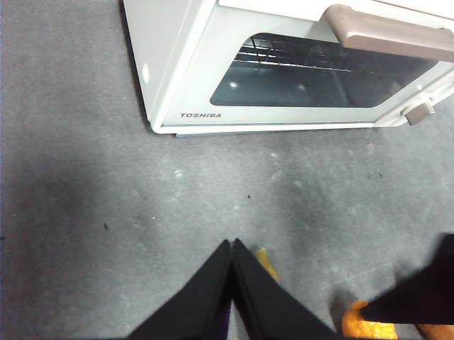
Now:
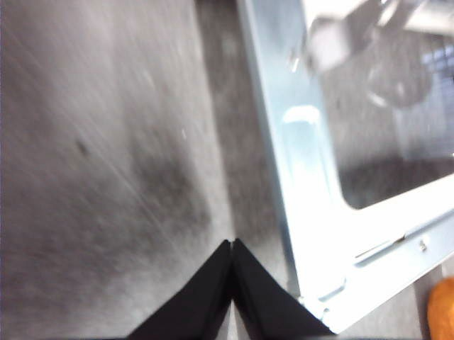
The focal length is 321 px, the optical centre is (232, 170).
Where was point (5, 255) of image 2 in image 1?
[71, 271]
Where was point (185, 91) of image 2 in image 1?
[155, 198]
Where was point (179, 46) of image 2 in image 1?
[152, 179]
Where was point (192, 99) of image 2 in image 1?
[158, 202]
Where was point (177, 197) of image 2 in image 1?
[149, 248]
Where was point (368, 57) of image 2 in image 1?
[270, 168]
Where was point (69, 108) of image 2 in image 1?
[101, 210]
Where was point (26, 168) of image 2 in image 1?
[82, 236]
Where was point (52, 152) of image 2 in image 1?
[93, 229]
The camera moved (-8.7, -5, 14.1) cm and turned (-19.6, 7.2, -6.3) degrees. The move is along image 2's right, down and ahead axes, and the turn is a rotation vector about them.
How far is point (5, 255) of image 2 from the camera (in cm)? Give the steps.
Same point in image 1: (71, 271)
Lens distortion: small
Corrected for the turn = (71, 271) rotated by (19.6, -7.2, 6.3) degrees = (20, 140)
Parallax in y = 140 - 255 = -115 px
Pixels from centre = 140 - 170 = -30 px
Depth = (focal length * move down - pixels from centre * move ahead) / parallax = (321 * (-5) - (-30) * 14.1) / (-115) = (-1605 - (-423)) / (-115) = -1182 / (-115) = 10.3 cm
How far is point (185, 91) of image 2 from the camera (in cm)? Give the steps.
Same point in image 1: (155, 198)
Lens distortion: small
Corrected for the turn = (155, 198) rotated by (19.6, -7.2, 6.3) degrees = (110, 73)
Parallax in x = 110 - 185 = -75 px
Pixels from centre = 110 - 232 = -122 px
Depth = (focal length * move right - pixels from centre * move ahead) / parallax = (321 * (-8.7) - (-122) * 14.1) / (-75) = (-2792.7 - (-1720.2)) / (-75) = -1072.5 / (-75) = 14.3 cm
